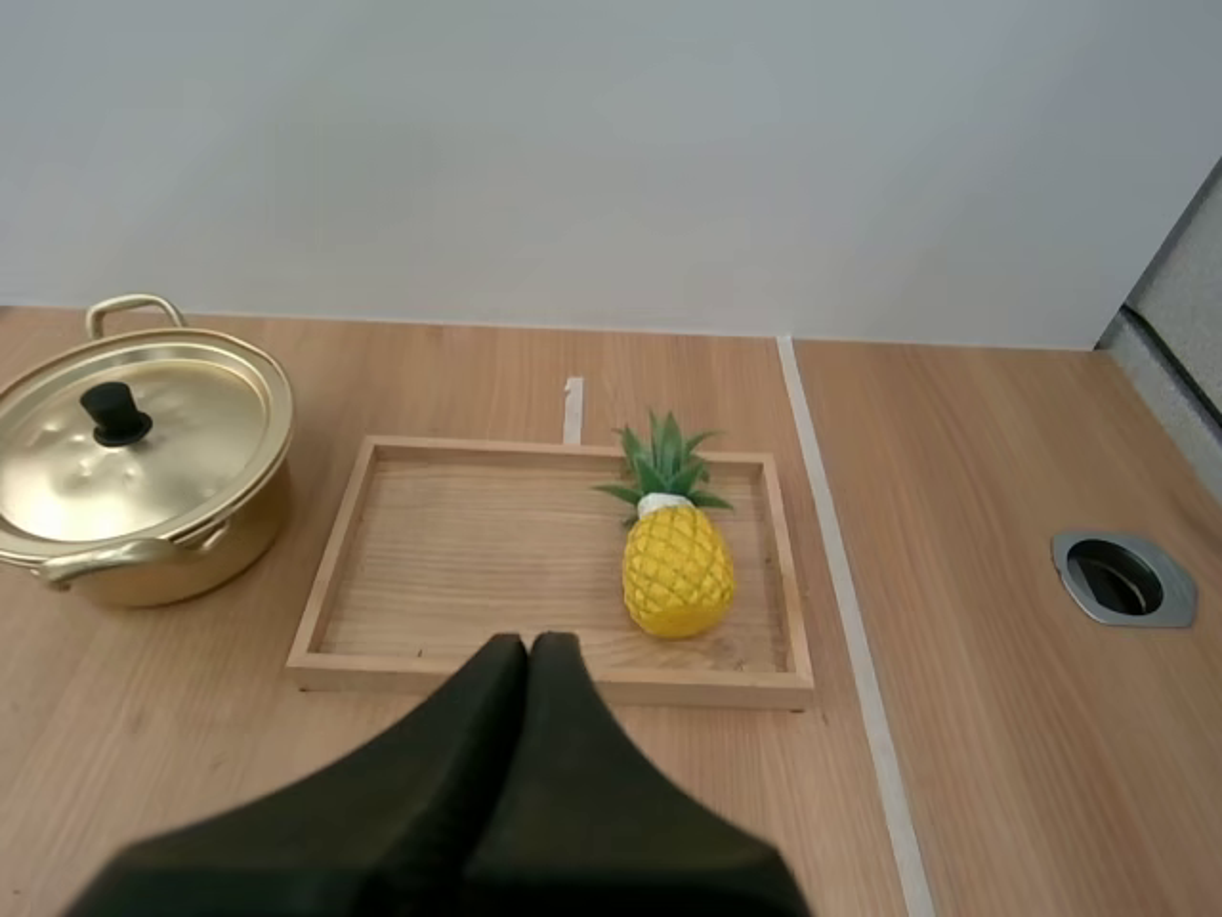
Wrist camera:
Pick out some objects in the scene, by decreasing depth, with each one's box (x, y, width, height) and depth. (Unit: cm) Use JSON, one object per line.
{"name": "wooden tray", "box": [286, 437, 527, 272], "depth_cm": 42.9}
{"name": "gold pot", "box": [0, 294, 294, 314], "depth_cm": 37.2}
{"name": "yellow toy pineapple", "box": [598, 413, 137, 225], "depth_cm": 35.7}

